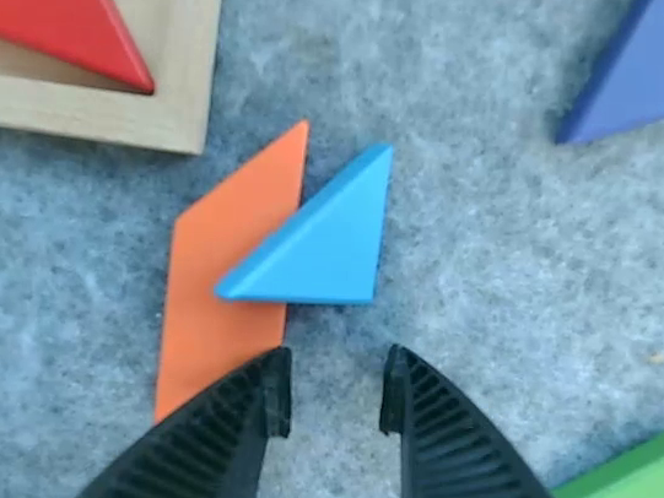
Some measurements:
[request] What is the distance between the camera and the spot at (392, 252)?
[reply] 12.4 centimetres.
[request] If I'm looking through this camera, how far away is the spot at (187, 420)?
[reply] 9.3 centimetres.
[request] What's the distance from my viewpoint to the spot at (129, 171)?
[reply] 11.9 centimetres.
